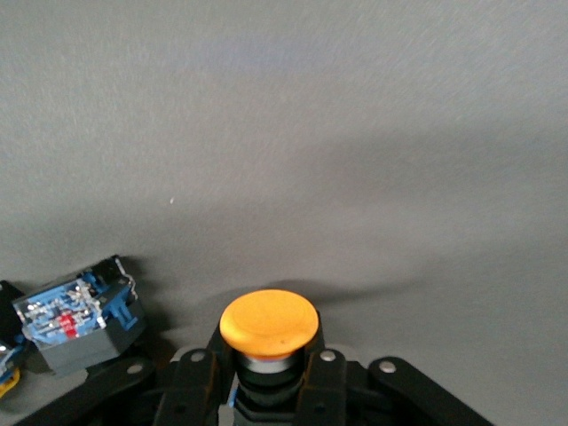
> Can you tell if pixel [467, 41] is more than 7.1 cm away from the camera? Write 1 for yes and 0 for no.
1
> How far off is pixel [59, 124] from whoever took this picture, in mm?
151 mm.
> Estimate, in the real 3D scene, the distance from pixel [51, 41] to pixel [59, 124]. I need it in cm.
3.4 cm.
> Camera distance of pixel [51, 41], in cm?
14.3 cm.
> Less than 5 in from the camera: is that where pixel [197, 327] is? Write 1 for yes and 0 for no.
0
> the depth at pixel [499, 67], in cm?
14.1 cm.
